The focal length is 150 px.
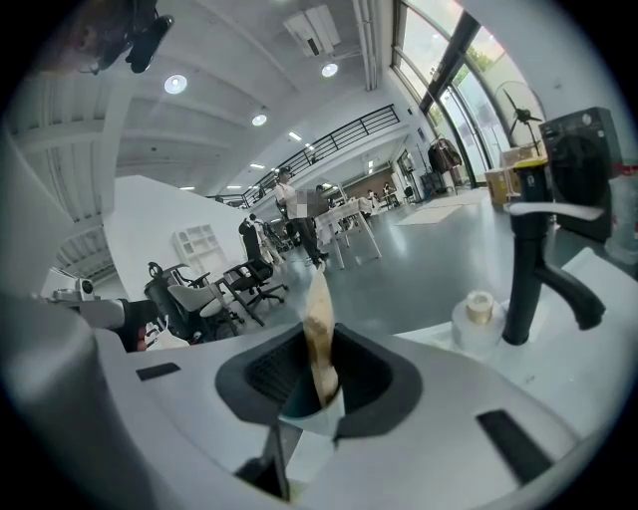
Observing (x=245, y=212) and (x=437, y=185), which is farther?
(x=245, y=212)

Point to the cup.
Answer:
(310,417)

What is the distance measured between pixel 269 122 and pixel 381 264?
6512 millimetres

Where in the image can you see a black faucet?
(529,269)

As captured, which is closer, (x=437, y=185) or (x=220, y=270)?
(x=220, y=270)

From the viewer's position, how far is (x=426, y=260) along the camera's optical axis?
3.877ft

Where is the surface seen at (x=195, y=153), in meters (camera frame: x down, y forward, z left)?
(-3.885, 4.288, 4.979)

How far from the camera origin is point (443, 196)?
10.135 feet

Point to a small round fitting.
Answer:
(479, 309)

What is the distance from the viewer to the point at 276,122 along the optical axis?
15.077 ft

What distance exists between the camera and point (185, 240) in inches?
98.41

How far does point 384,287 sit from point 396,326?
43.8 cm

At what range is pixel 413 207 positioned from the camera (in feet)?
11.854

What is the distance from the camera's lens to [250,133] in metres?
4.805

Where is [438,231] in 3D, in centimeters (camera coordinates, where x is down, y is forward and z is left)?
(-24.4, 156.4, -143.3)

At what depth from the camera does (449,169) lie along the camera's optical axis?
101.31 inches

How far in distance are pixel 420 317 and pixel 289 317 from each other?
1.125m

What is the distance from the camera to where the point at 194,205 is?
9.590 feet

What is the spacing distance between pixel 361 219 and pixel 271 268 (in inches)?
48.77

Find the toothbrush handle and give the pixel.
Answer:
(319, 340)

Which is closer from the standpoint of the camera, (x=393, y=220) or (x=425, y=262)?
(x=425, y=262)
